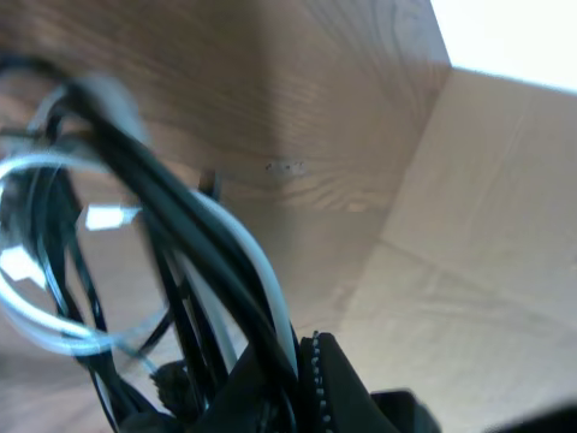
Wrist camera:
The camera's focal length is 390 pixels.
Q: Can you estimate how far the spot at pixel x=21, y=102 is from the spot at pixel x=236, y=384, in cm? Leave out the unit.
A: 20.6
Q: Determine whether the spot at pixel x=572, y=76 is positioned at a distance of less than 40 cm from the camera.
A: no
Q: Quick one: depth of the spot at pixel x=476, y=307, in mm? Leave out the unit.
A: 792
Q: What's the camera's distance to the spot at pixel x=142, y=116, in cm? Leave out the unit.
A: 26.4
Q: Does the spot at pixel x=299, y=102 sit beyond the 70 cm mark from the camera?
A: no
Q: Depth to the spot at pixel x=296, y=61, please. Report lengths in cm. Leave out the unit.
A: 37.7
